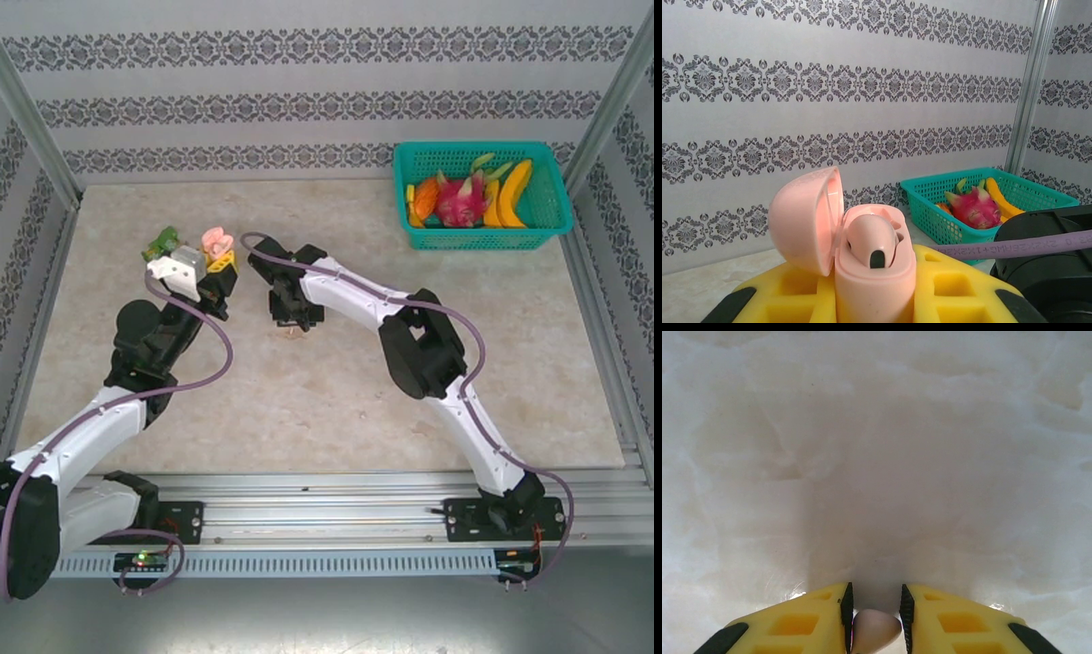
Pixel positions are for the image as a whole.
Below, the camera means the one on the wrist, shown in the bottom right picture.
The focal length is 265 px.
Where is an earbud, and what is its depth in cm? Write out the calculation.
Pixel: (877, 632)
Opposite edges: (855, 631), (900, 631)
Apparent size = 900 - 855 = 45 px
Physical size ≈ 1.6 cm
Distance = focal length × physical size / apparent size = 265 × 1.6 / 45 = 9.4 cm
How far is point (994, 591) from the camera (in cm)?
9.1
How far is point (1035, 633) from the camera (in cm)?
5.9
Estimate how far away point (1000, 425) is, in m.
0.079
